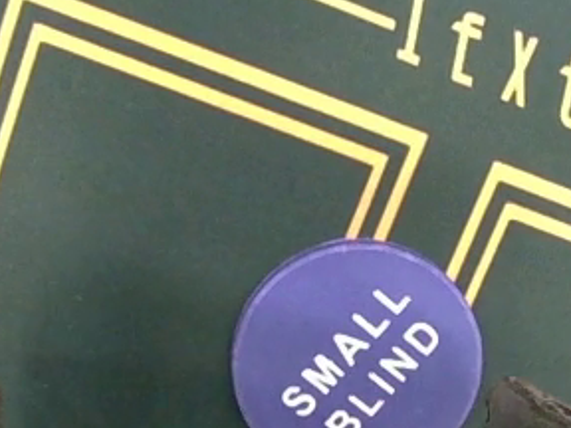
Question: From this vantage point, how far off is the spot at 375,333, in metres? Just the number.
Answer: 0.162

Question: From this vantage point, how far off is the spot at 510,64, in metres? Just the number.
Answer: 0.160

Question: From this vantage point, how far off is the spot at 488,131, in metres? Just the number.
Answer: 0.161

